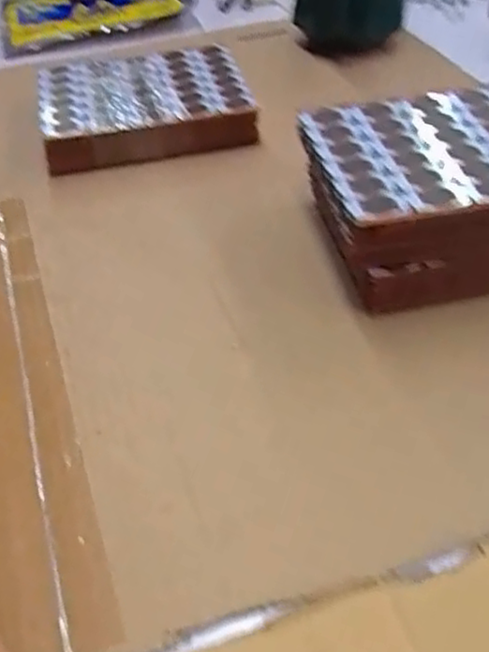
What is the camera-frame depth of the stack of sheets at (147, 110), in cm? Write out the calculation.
Opposite edges: (39, 124), (251, 93)
Physical size across the line of sight ≈ 16.2 cm
Apparent size = √((251 - 39)² + (124 - 93)²) = 214 px
Focal length ≈ 690 px
Depth = focal length · physical size / apparent size = 690 · 16.2 / 214 = 52.2 cm
